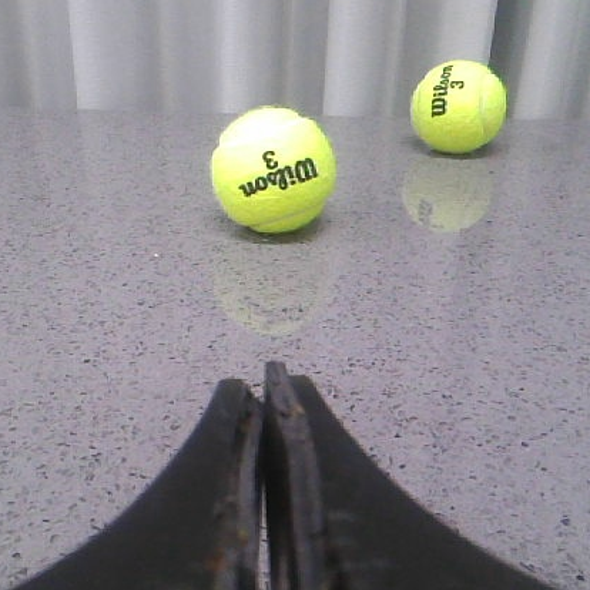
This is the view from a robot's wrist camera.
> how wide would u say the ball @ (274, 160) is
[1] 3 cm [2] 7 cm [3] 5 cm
2
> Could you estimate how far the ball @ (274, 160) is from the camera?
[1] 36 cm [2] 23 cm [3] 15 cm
1
